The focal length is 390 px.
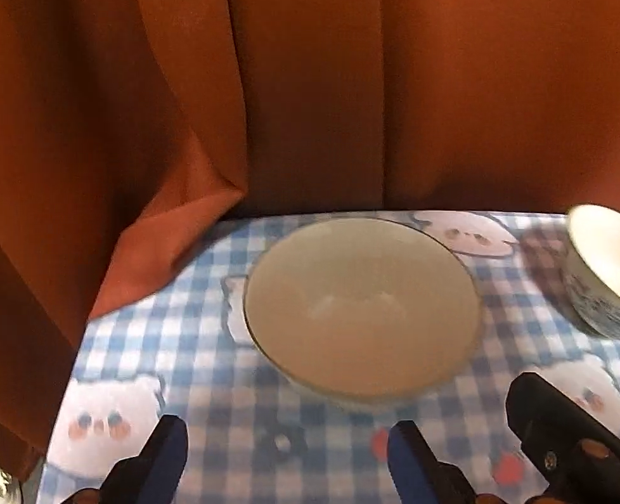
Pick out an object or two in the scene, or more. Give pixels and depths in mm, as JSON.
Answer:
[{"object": "orange curtain", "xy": [281, 38], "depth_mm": 230}, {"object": "wide cream bowl", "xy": [361, 310], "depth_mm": 241}]

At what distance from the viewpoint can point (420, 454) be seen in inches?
3.39

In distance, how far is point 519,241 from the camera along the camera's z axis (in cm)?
33.9

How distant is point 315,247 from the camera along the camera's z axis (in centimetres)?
23.8

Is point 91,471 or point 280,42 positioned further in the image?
point 280,42

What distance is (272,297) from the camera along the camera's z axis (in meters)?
0.214

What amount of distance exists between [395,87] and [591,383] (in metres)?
0.269

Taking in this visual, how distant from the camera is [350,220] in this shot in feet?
0.802

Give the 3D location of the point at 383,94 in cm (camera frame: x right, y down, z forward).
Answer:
(5.6, -12.1, 27.8)

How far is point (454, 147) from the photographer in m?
0.324

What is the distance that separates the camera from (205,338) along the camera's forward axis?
0.876ft

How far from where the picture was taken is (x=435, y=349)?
0.641 ft

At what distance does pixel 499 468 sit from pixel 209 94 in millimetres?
295

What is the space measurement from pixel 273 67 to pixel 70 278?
0.266 metres

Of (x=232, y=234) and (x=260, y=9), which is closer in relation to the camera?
(x=260, y=9)

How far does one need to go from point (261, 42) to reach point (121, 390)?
253 mm

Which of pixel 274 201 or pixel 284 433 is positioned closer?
pixel 284 433

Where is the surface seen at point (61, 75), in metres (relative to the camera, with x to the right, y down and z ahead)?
(-0.195, -0.156, 0.248)
